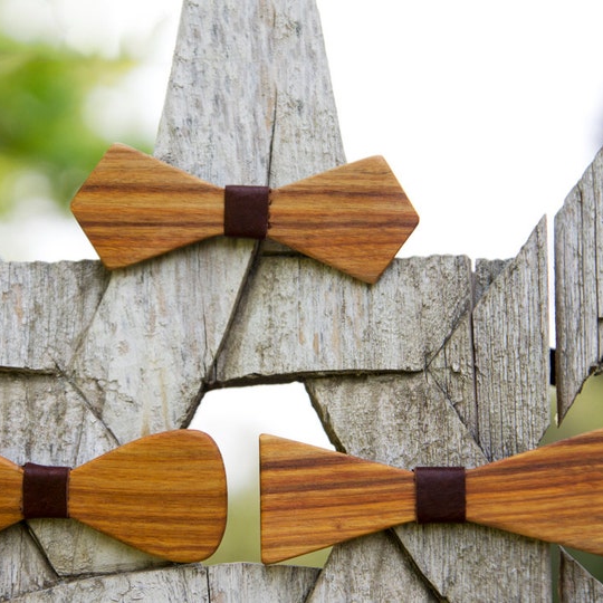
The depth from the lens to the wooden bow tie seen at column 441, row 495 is 42cm.
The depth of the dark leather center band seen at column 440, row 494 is 42cm.
